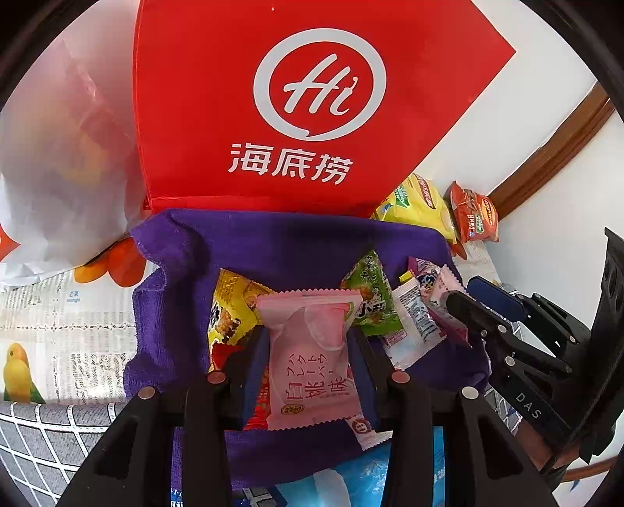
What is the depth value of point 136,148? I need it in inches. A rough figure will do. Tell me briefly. Close to 6 inches.
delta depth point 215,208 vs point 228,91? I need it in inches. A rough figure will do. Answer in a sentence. Depth difference is 3 inches.
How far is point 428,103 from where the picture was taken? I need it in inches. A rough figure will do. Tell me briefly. Approximately 5 inches.
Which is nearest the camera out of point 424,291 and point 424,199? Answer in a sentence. Point 424,291 is closest.
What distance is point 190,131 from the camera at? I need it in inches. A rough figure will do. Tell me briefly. Looks like 5 inches.
